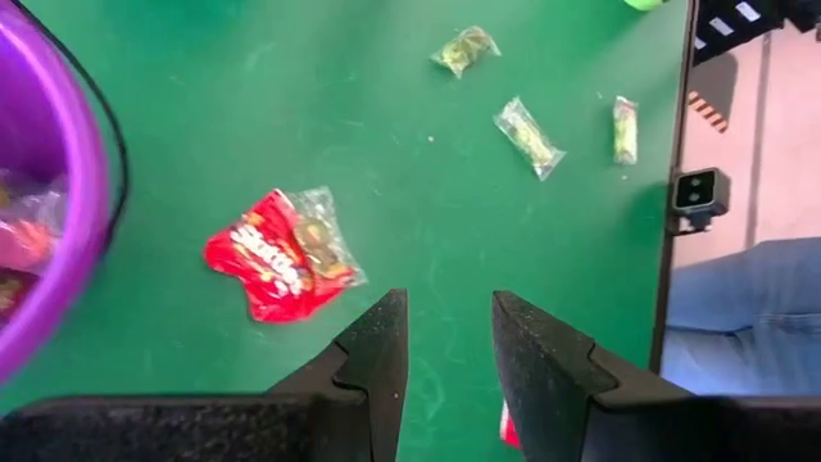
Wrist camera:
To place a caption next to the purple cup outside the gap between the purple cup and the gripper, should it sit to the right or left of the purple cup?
Left
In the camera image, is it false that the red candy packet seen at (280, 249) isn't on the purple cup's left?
No
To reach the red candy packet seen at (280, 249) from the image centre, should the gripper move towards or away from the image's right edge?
Away from
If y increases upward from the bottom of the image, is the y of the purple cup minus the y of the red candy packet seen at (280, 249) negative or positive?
Positive
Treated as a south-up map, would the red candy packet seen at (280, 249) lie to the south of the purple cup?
No
